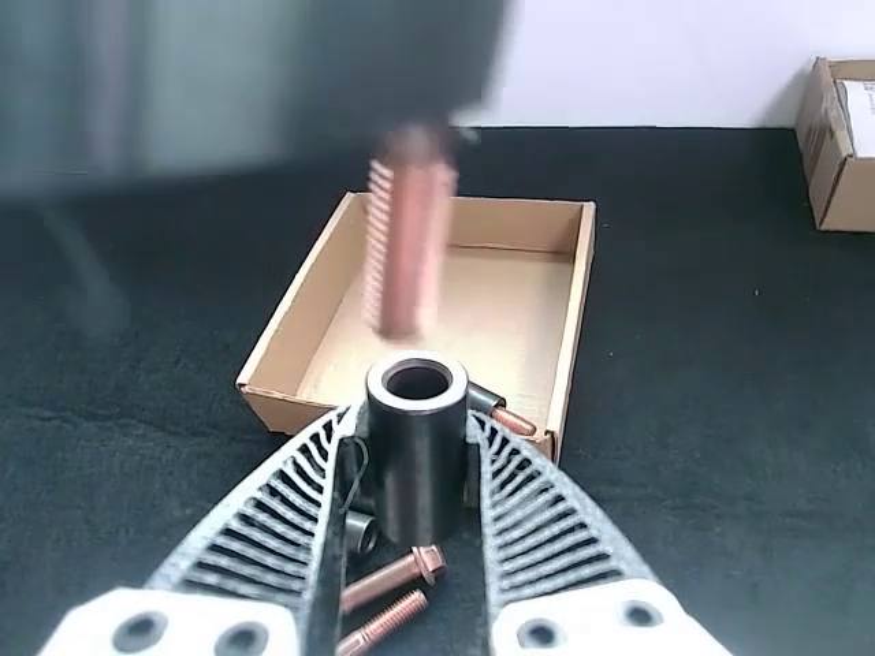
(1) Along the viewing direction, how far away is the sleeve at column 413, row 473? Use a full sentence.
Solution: The range from the camera to the sleeve at column 413, row 473 is 12cm.
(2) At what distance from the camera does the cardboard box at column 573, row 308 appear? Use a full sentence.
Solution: The z-distance from the camera to the cardboard box at column 573, row 308 is 30cm.
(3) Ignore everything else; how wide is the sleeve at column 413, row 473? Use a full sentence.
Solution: The sleeve at column 413, row 473 measures 2cm across.
